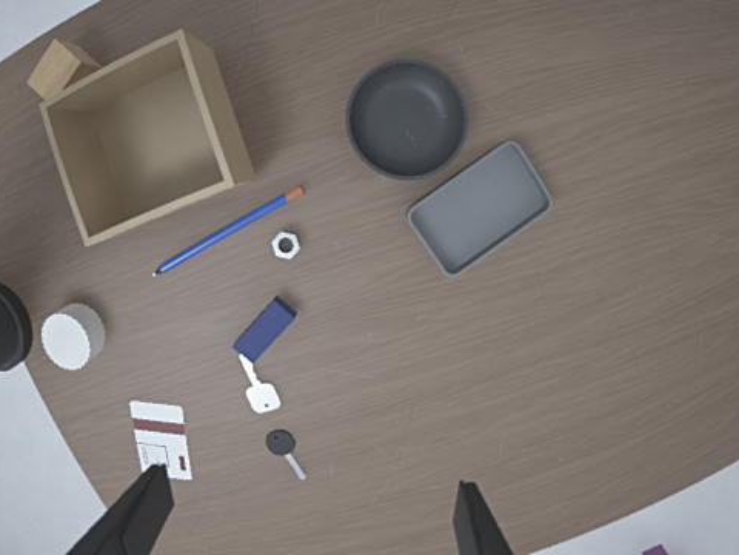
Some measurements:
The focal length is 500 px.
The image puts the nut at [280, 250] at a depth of thirty-eight centimetres.
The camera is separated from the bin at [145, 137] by thirty-six centimetres.
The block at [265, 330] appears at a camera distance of thirty-nine centimetres.
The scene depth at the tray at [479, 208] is thirty-eight centimetres.
